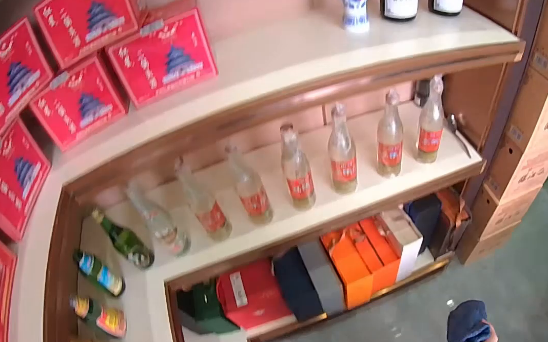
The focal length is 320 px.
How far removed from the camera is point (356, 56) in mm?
562

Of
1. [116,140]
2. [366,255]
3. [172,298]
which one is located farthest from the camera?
[366,255]

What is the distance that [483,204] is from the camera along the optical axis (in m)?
0.998

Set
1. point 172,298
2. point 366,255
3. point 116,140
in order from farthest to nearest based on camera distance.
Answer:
point 366,255 → point 172,298 → point 116,140

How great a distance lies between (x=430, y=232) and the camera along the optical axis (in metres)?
0.986

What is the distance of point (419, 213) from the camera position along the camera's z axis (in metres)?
0.940

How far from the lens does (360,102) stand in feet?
3.335

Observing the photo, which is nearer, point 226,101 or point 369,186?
point 226,101

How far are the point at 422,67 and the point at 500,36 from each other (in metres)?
0.240

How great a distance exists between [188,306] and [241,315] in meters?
0.215

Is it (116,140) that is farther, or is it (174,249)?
(174,249)

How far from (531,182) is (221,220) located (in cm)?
106.3

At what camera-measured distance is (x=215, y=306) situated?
1.022m

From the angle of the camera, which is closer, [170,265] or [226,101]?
[226,101]

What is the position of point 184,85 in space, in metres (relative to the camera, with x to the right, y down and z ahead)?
(-0.176, -0.163, 0.575)

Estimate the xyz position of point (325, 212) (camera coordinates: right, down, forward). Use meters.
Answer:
(0.131, 0.105, 0.797)

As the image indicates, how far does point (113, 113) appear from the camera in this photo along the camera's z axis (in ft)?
1.855

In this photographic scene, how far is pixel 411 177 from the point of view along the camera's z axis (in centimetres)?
80.4

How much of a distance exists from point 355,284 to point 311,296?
0.661 ft

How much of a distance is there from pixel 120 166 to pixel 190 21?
0.889ft

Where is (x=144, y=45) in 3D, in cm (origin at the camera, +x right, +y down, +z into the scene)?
(-23.9, -22.1, 49.5)

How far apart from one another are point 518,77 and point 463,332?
0.659 meters

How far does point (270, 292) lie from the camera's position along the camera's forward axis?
1019mm
